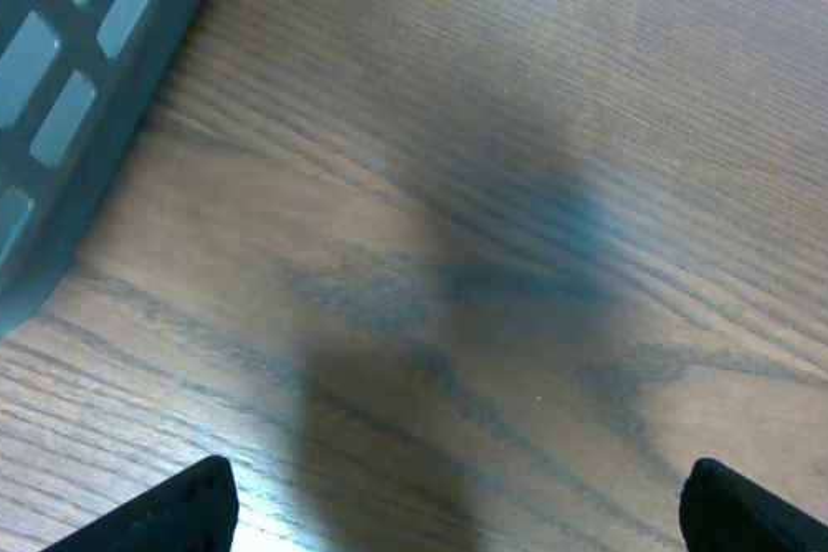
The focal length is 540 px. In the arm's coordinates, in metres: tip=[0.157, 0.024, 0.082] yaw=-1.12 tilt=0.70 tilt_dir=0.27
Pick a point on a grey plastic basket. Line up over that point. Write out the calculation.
Grey plastic basket: at (42, 66)
Spot straight below the gripper: (411, 457)
Error right in the picture ≈ -0.097 m
Error up in the picture ≈ 0.097 m
Picture right, in the arm's axes = (cos(yaw), sin(yaw)) = (cos(-1.12), sin(-1.12)) = (0.436, -0.900)
Picture up, in the arm's axes = (-sin(yaw), cos(yaw)) = (0.900, 0.436)
Move = error right × picture right + error up × picture up = -0.097 × (0.436, -0.900) + 0.097 × (0.900, 0.436) = (0.045, 0.130) m
Goal = tip + move = (0.157, 0.024) + (0.045, 0.130) = (0.202, 0.154) m
Length of the move = √(0.045² + 0.130²) = 0.138 m
Lined up to begin with (within 0.02 m)? 0.138 ≥ 0.02, so no
